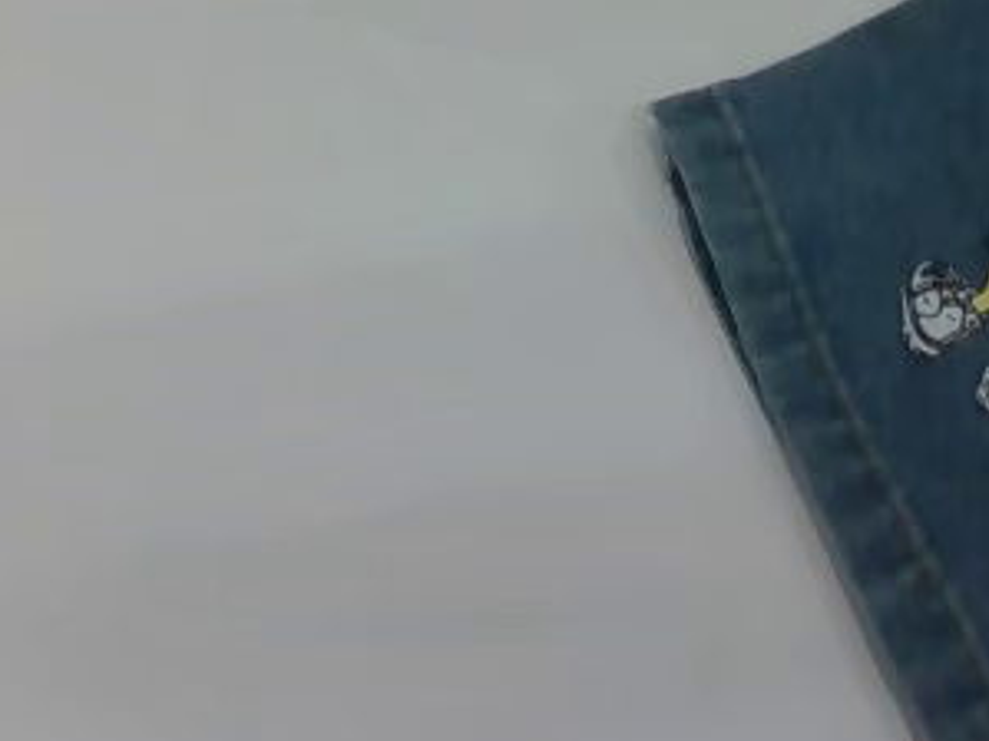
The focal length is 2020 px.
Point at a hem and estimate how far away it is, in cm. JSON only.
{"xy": [924, 633], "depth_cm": 44.5}
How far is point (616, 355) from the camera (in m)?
0.486
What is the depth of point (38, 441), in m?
0.468
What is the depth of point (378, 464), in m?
0.467
